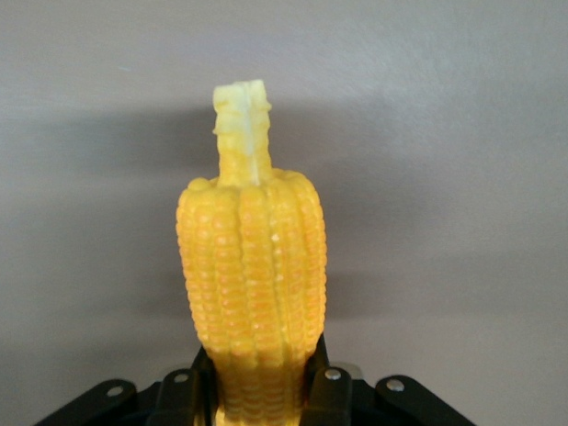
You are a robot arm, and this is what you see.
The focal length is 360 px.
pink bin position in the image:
No pink bin visible
nearest to cam (the spot at (275,268)|the spot at (55,215)):
The spot at (275,268)
the corn observed depth:
11.1 cm
